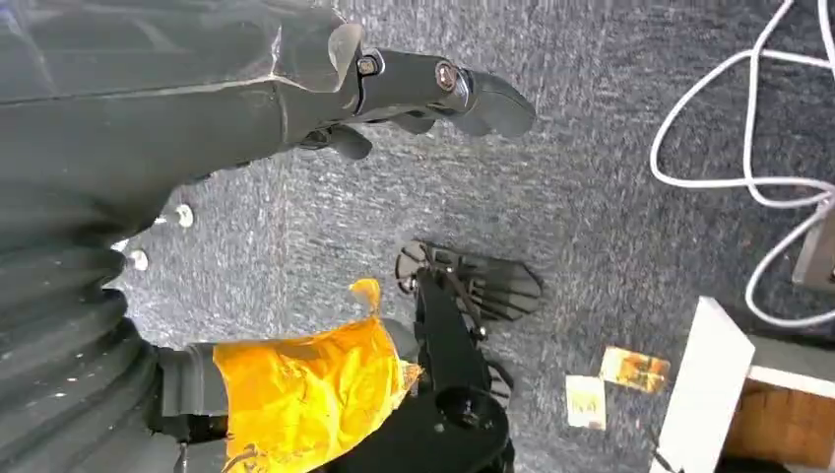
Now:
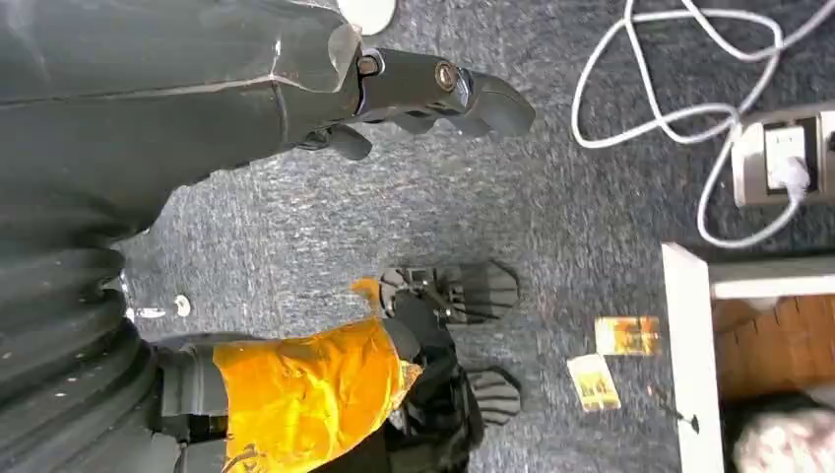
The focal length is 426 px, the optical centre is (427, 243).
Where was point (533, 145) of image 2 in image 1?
[601, 158]
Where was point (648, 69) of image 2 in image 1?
[756, 114]
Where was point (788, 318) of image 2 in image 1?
[799, 402]
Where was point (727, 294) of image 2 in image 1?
[760, 377]
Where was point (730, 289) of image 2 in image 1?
[764, 373]
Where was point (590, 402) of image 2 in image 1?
[576, 418]
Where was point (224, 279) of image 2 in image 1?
[233, 201]
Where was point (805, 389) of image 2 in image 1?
[788, 464]
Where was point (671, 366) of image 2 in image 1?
[665, 408]
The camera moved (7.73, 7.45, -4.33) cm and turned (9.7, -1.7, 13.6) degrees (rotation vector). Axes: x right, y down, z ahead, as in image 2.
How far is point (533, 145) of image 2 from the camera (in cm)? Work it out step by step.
Same point in image 1: (601, 158)
Lens distortion: small
Without the rotation = (601, 158) rotated by (-9.7, 1.7, -13.6) degrees = (595, 191)
Shift in x = 595 − 533 = 62 px
Pixels from centre = 595 − 427 = 168 px
Depth = (focal length × move right − pixels from centre × move ahead) / shift = (426 × 7.73 − 168 × (-4.33)) / 62 = (3292.98 − (-727.44)) / 62 = 4020.42 / 62 = 64.8 cm
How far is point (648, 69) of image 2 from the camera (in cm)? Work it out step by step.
Same point in image 1: (756, 114)
Lens distortion: small
Without the rotation = (756, 114) rotated by (-9.7, 1.7, -13.6) degrees = (729, 115)
Shift in x = 729 − 648 = 81 px
Pixels from centre = 729 − 427 = 302 px
Depth = (focal length × move right − pixels from centre × move ahead) / shift = (426 × 7.73 − 302 × (-4.33)) / 81 = (3292.98 − (-1307.66)) / 81 = 4600.64 / 81 = 56.8 cm
